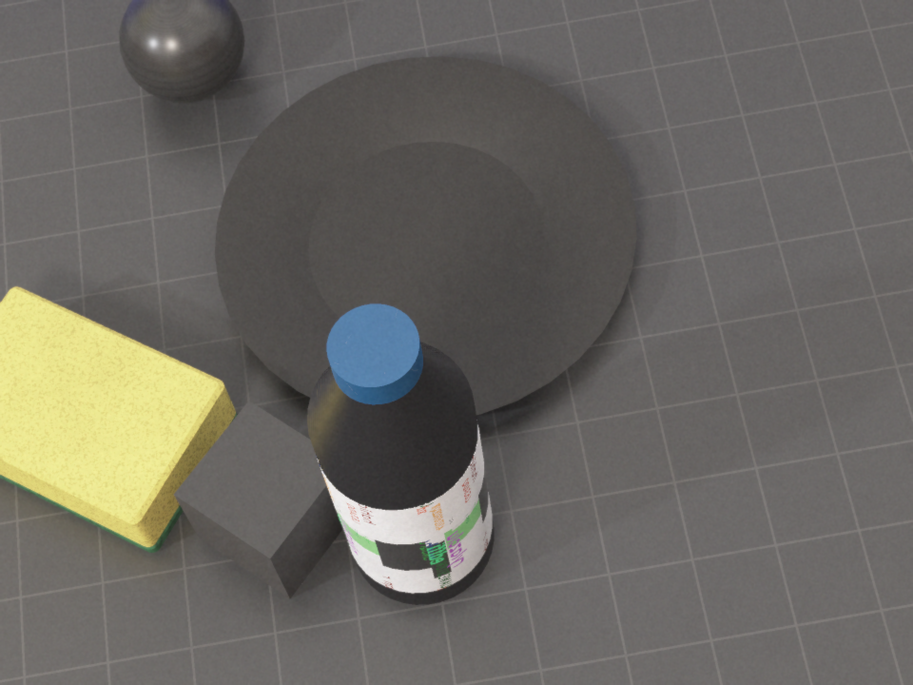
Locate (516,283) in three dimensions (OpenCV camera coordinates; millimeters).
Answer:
(26, -25, 764)

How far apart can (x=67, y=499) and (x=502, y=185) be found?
0.768 feet

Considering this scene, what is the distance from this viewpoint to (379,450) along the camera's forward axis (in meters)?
0.59

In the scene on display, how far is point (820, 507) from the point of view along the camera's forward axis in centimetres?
71.2

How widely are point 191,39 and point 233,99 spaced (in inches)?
2.00

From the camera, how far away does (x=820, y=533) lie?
70.7 cm

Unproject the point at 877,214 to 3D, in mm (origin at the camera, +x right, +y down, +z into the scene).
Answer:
(184, -56, 771)

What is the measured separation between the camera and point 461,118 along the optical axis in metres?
0.80

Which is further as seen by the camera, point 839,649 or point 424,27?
point 424,27

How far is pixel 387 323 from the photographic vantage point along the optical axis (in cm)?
56.8

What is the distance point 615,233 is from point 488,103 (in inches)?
3.55

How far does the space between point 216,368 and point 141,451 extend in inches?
2.66

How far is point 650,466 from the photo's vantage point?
0.72 metres

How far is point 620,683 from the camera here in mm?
686

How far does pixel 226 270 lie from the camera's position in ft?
2.52

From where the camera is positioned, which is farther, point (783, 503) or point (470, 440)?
point (783, 503)

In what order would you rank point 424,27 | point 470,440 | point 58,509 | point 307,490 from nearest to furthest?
1. point 470,440
2. point 307,490
3. point 58,509
4. point 424,27
